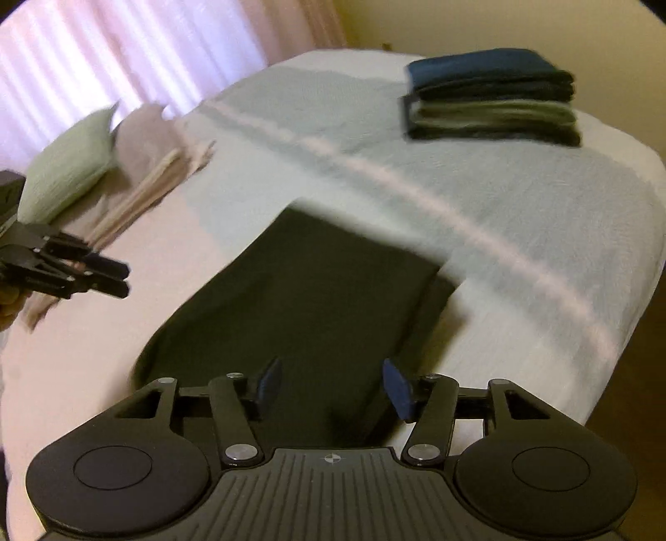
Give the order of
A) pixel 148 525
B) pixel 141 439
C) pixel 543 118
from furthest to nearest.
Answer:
1. pixel 543 118
2. pixel 141 439
3. pixel 148 525

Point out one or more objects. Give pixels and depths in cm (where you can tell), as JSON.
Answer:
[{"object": "pants", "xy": [300, 300]}, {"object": "green pillow", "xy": [67, 170], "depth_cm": 57.5}]

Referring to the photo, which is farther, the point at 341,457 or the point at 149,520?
the point at 341,457

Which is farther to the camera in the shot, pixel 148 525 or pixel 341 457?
pixel 341 457

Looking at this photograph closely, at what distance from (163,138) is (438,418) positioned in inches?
35.07

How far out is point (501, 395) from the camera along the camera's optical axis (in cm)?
7.7

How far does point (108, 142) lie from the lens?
2.062 ft

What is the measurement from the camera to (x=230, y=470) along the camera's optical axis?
5.2cm

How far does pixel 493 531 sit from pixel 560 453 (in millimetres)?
28

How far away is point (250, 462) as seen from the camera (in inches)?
2.18

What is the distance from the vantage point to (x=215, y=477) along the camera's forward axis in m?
0.051

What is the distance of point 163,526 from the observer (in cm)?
3.5

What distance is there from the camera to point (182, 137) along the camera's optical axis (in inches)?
28.17

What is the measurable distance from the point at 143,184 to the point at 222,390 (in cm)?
77.0

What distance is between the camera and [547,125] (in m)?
0.374

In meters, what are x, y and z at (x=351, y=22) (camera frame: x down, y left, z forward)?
(-1.896, -0.197, 1.611)

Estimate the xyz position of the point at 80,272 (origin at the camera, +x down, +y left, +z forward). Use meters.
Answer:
(-0.017, 0.253, 0.252)
